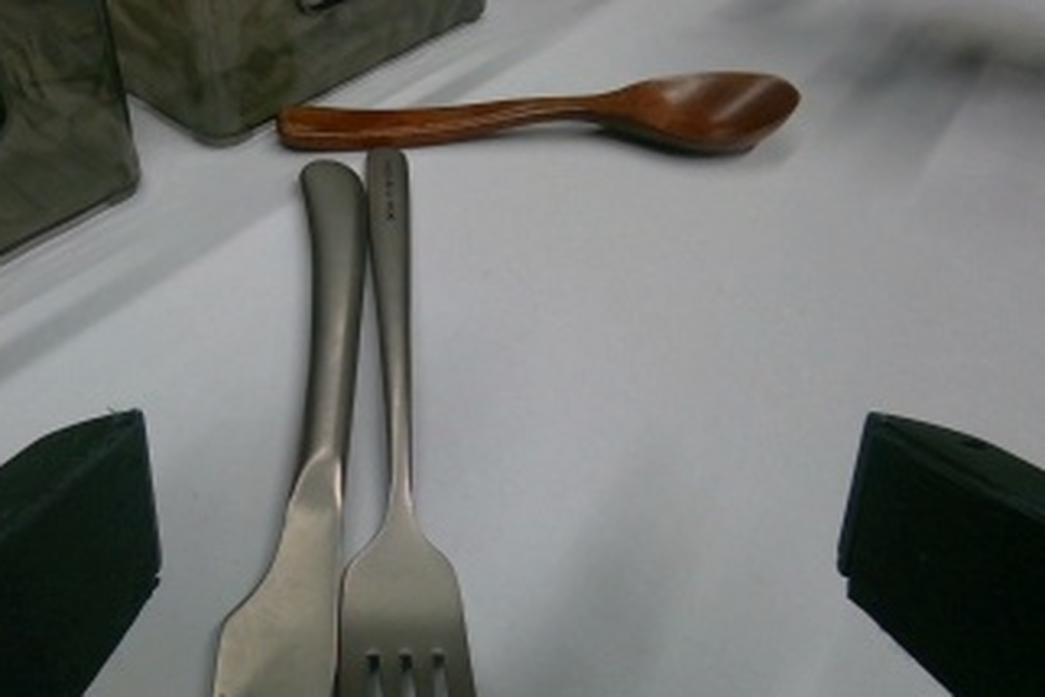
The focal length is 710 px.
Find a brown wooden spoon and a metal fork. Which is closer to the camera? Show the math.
Brown wooden spoon: at (699, 111), depth ≈ 24.0 cm
Metal fork: at (404, 633), depth ≈ 13.1 cm
Comparison: 13.1 < 24.0
Answer: metal fork
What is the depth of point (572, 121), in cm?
25.3
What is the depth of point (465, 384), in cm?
17.3
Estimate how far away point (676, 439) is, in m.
0.17
